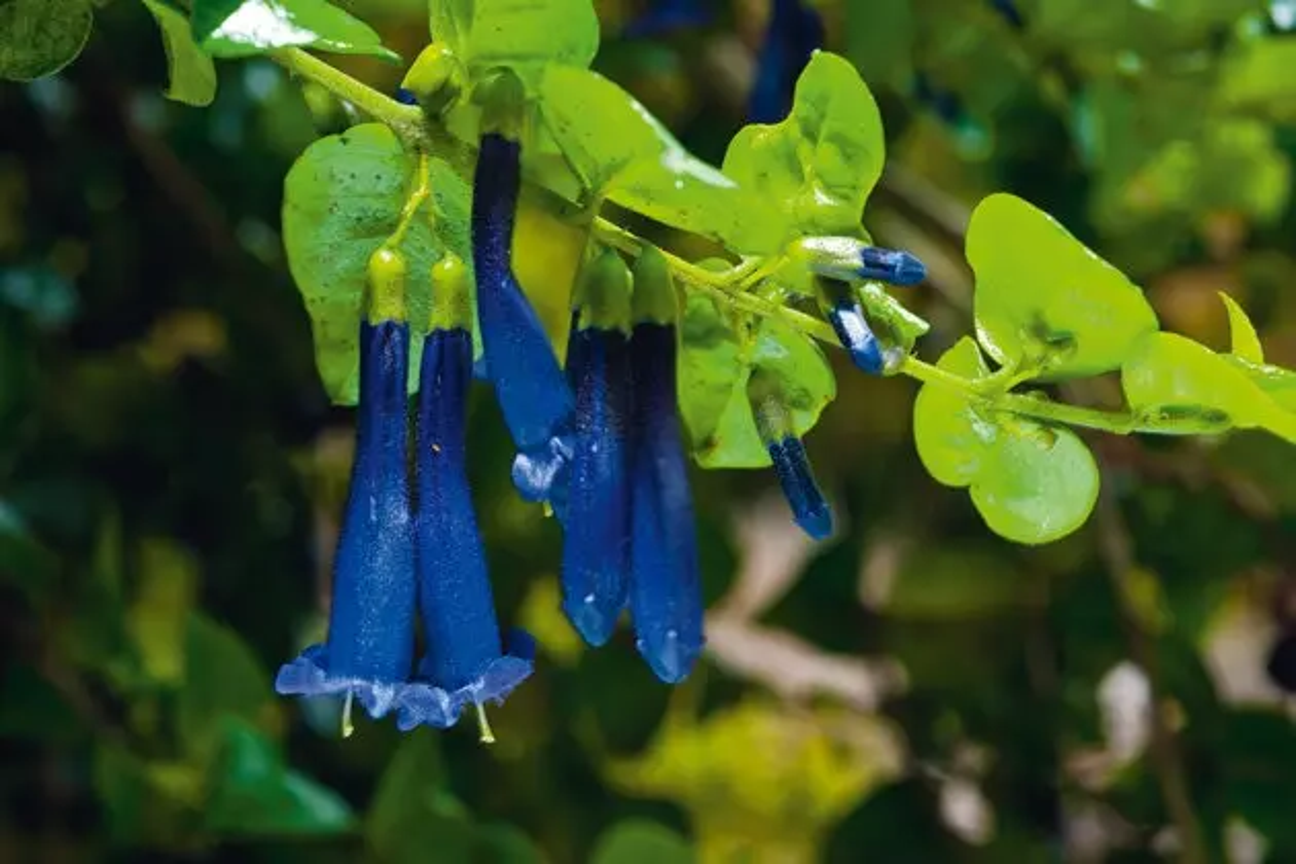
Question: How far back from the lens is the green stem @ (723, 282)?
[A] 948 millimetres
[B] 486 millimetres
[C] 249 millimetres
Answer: C

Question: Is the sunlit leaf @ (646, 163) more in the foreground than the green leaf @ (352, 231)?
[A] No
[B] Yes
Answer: B

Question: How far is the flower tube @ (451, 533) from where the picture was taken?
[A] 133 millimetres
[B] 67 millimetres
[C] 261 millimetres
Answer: C

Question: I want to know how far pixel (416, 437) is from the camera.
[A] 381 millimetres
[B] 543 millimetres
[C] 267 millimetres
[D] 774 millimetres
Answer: C

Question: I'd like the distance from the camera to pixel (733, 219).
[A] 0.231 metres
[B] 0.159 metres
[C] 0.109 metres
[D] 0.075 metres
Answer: A

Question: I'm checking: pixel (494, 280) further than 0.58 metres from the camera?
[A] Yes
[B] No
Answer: B

